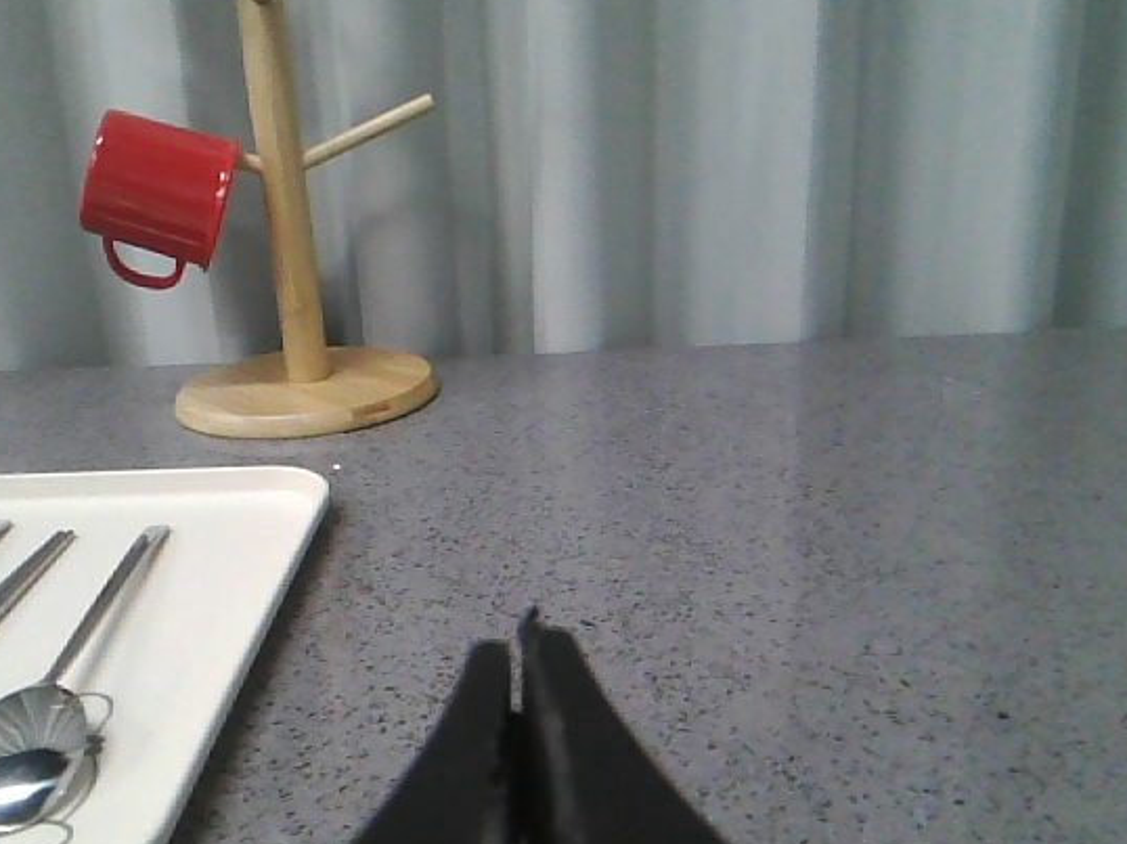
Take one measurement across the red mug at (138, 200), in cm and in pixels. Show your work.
True size ≈ 6.7 cm
Opposite edges: (85, 187), (221, 221)
Size in the image = sqrt((221 - 85)^2 + (221 - 187)^2) = 140 px
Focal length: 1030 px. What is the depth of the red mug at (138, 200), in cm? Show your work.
Depth = focal length * true size / size in the image = 1030 * 6.7 / 140 = 49.3 cm
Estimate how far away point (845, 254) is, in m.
0.664
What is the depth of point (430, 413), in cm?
56.9
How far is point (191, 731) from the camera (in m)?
0.301
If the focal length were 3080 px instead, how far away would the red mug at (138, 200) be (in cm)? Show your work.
Depth = focal length * true size / size in the image = 3080 * 6.7 / 140 = 147.4 cm
